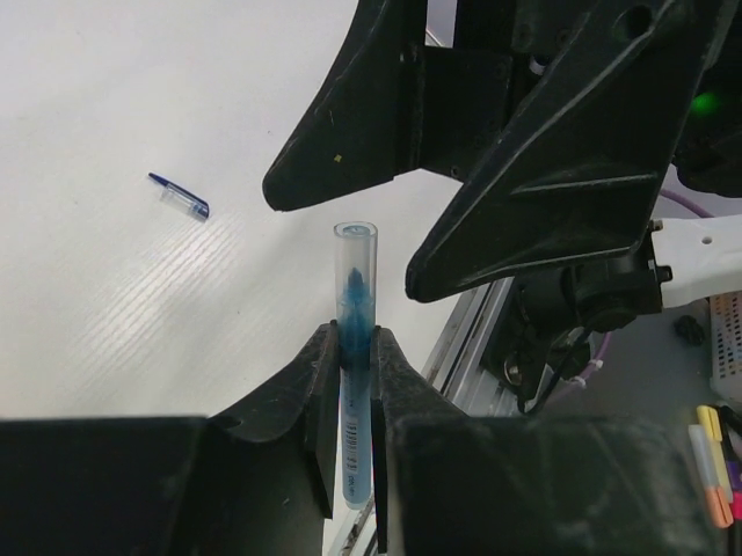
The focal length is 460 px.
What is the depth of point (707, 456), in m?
0.572
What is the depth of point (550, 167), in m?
0.120
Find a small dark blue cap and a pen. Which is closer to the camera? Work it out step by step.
Small dark blue cap: pixel (180, 197), depth ≈ 34.0 cm
Pen: pixel (350, 418), depth ≈ 14.4 cm
Comparison: 14.4 < 34.0
Answer: pen
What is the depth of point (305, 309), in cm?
36.7
